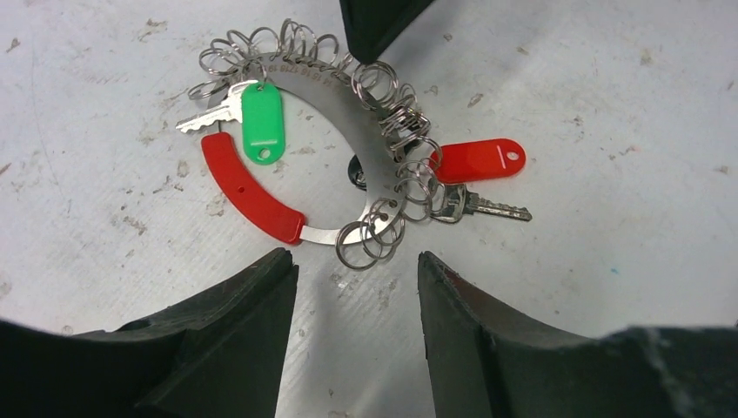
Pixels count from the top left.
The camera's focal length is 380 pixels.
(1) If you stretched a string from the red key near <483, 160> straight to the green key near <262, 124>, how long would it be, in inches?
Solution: 4.7
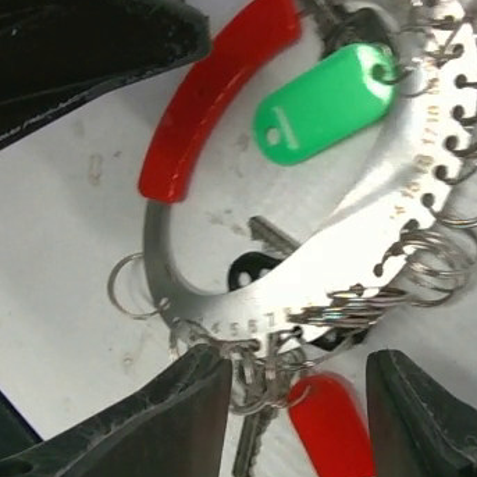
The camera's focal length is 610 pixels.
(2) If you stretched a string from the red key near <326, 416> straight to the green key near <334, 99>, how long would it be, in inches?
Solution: 3.8
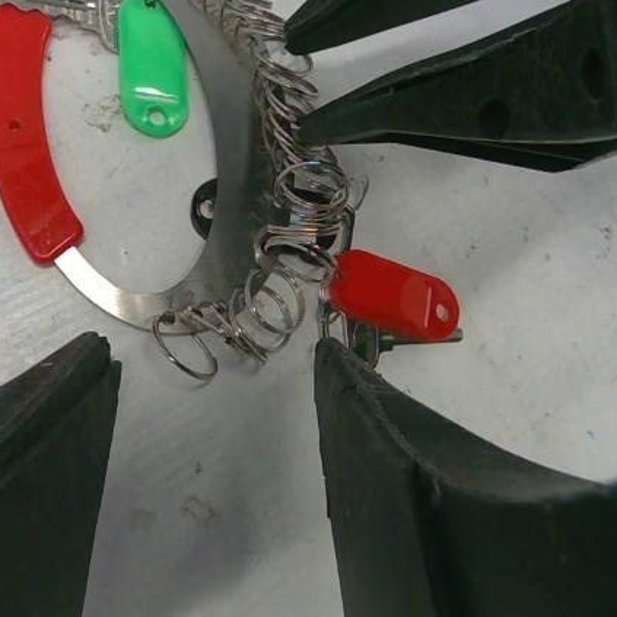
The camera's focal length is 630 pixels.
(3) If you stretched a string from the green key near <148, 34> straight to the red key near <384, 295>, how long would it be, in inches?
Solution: 4.4
